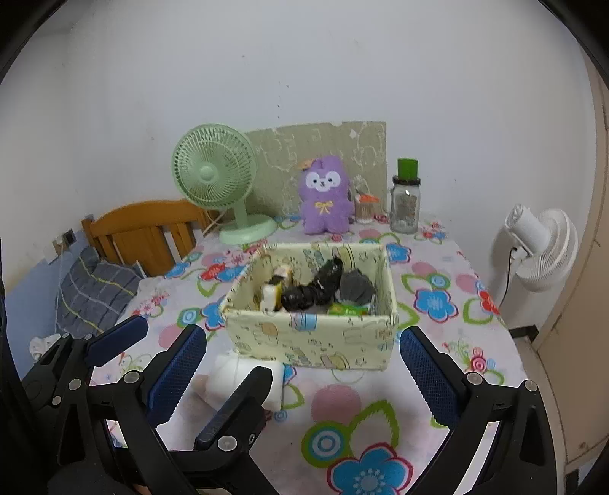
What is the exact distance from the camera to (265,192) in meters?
0.715

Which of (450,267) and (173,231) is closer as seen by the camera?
(450,267)

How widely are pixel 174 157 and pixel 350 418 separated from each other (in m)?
0.604

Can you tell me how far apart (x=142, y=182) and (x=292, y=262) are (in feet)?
2.618

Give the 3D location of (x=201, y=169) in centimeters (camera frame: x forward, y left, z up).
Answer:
(45.7, 22.2, 20.3)

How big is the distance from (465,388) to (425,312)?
0.306m

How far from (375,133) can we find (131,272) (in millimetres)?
1105

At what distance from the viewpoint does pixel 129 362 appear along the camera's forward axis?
291mm

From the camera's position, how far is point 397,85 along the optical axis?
0.472 m

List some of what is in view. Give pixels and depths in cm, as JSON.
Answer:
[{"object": "green packet", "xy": [348, 309], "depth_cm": 31.5}, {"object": "cream cartoon-print fabric box", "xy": [316, 338], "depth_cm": 23.8}]

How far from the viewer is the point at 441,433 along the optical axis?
6.70 inches

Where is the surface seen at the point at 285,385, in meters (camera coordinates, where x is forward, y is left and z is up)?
(0.262, 0.021, -0.154)

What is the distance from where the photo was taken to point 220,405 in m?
0.223

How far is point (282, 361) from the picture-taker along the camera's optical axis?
0.279 m

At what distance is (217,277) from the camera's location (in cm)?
48.4

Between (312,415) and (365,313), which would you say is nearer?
(312,415)

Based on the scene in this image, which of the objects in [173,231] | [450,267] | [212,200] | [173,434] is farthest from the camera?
[173,231]

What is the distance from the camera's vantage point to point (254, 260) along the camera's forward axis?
0.340 meters
